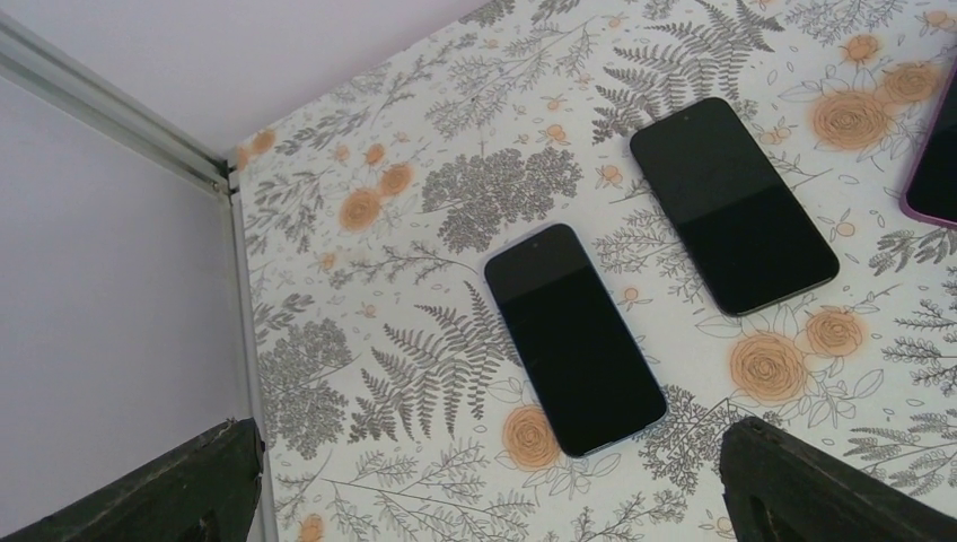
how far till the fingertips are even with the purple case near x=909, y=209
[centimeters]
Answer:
20.0 cm
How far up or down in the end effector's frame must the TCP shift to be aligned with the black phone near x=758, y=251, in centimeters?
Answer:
Down: 4.5 cm
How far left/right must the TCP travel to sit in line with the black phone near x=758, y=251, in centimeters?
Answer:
Right: 16.7 cm
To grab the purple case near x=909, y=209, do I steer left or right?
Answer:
Right
